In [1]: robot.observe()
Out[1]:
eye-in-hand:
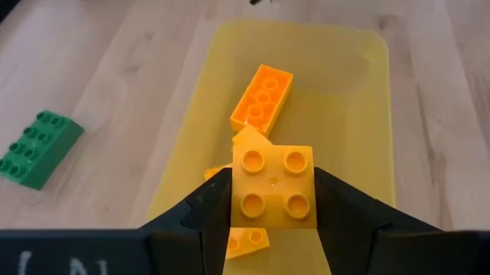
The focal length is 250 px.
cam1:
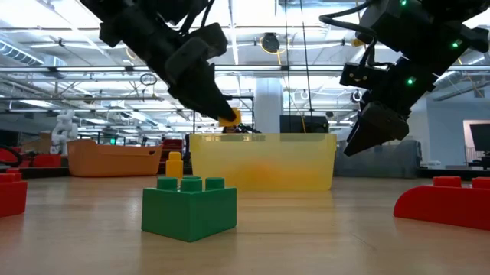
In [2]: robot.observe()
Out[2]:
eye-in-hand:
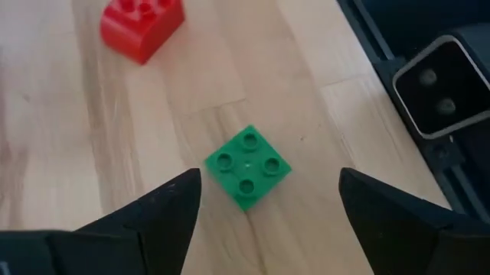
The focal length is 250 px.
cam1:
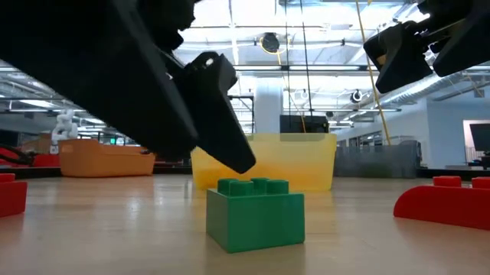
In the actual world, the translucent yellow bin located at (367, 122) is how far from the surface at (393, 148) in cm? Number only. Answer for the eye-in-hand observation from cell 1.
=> 3.0
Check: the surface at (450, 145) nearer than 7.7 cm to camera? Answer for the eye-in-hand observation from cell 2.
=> no
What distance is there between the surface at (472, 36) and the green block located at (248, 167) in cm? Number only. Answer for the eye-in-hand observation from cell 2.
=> 11.7
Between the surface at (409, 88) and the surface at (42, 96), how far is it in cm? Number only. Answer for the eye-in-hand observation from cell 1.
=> 36.2
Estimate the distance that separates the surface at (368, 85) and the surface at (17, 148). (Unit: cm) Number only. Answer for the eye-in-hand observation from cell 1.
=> 28.4
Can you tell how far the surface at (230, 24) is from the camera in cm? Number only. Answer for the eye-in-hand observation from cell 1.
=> 19.0
